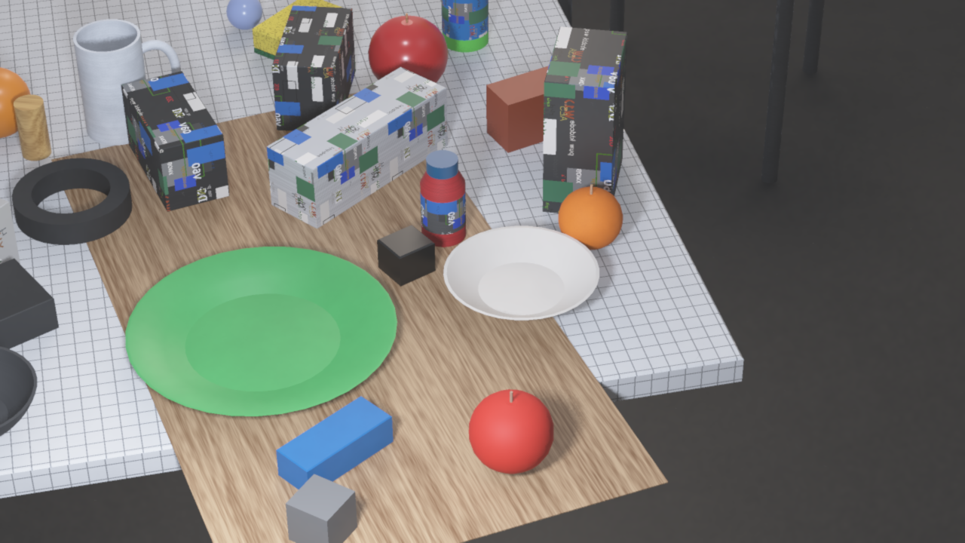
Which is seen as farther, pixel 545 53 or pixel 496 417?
pixel 545 53

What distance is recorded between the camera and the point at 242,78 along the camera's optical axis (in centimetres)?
219.3

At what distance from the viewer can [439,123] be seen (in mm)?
2056

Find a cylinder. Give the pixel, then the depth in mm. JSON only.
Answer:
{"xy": [32, 127], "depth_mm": 2046}

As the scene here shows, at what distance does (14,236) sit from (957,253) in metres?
1.951

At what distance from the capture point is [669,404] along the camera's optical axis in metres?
3.120

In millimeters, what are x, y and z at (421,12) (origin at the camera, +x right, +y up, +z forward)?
(-69, 291, 2301)

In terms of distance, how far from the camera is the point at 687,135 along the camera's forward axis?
146.13 inches

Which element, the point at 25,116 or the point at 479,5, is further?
the point at 479,5

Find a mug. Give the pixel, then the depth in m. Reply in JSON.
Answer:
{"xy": [111, 69], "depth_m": 2.036}

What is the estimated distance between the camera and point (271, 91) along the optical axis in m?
2.171

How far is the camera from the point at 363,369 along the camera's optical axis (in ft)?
5.826

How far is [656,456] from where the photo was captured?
9.930ft

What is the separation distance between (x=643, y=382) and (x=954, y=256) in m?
1.739

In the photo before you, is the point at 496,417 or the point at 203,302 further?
the point at 203,302

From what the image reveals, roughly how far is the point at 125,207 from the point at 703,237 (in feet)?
5.410

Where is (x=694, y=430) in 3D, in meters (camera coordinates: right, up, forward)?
(0.318, -0.238, 3.073)

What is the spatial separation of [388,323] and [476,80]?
1.467ft

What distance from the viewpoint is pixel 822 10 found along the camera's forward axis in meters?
3.797
